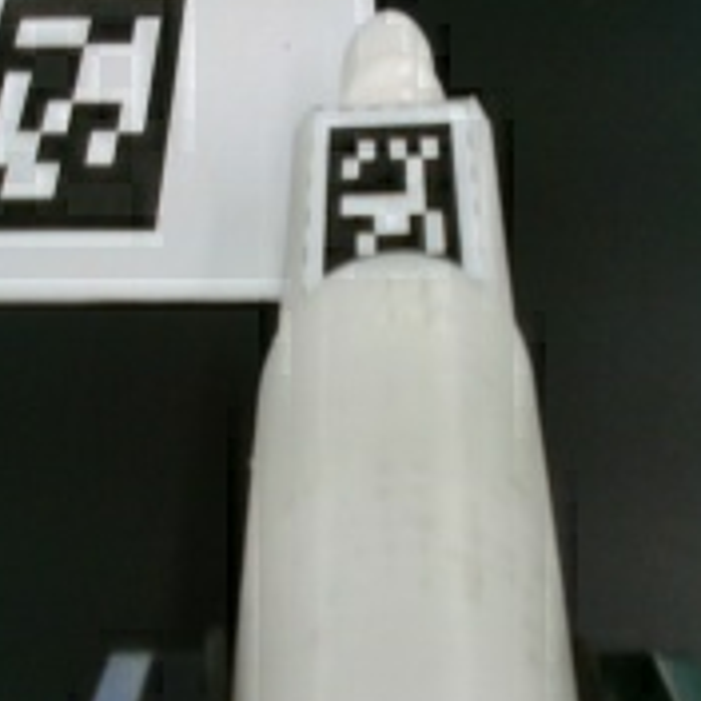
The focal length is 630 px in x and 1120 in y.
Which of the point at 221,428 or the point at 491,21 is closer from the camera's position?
the point at 221,428

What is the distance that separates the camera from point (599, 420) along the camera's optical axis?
0.126 m

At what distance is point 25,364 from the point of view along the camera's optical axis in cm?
13.1

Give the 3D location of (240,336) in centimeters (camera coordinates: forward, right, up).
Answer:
(13.3, -2.3, 0.2)

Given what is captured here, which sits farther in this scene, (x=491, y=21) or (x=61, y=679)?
(x=491, y=21)

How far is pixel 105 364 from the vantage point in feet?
0.429

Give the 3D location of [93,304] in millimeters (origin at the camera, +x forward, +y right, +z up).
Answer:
(136, -55, 5)

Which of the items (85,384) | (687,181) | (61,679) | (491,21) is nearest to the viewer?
(61,679)

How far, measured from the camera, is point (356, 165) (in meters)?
0.086

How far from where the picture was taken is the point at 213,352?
13.2 centimetres

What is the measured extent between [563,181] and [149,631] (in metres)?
0.107

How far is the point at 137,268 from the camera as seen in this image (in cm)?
13.9

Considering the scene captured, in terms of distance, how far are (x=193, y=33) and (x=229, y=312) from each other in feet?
0.179

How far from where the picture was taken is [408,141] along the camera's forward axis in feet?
0.300

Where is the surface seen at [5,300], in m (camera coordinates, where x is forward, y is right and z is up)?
(0.136, -0.073, 0.006)

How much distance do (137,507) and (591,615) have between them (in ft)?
0.276

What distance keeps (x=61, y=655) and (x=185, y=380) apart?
0.120ft

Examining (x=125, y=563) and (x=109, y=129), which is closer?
(x=125, y=563)

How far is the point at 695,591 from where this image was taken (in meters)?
0.113

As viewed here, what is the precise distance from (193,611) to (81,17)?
0.338ft

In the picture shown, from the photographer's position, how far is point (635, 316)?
135mm

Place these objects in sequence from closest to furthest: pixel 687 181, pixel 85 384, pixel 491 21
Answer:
pixel 85 384 → pixel 687 181 → pixel 491 21

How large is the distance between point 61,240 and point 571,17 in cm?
13.2
